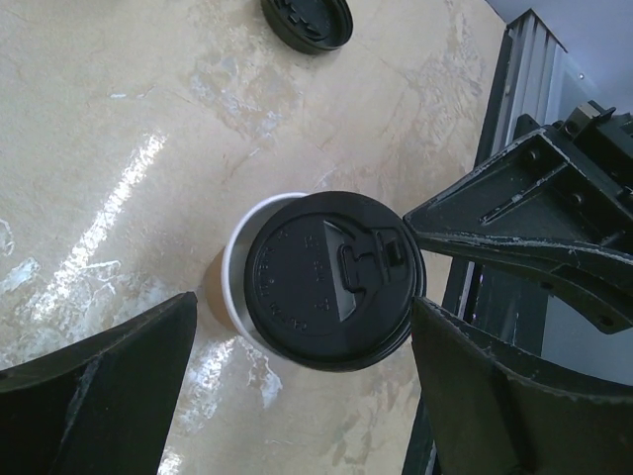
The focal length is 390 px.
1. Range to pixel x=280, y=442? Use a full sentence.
In camera coordinates, pixel x=280, y=442 has a depth of 27.2cm.
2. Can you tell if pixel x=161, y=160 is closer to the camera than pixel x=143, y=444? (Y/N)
N
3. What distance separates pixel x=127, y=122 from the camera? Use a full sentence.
Seen from the camera, pixel x=127, y=122 lies at a depth of 25.7cm.
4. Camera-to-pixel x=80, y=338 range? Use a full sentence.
The depth of pixel x=80, y=338 is 22.2cm.
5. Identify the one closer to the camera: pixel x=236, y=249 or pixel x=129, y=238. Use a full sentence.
When pixel x=236, y=249 and pixel x=129, y=238 are compared by distance to the camera, the closer is pixel x=236, y=249.
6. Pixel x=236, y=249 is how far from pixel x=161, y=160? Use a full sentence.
distance from pixel x=161, y=160 to pixel x=236, y=249 is roughly 12.0cm
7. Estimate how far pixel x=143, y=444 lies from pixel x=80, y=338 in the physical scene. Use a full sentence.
The distance separating pixel x=80, y=338 and pixel x=143, y=444 is roughly 15.2cm.
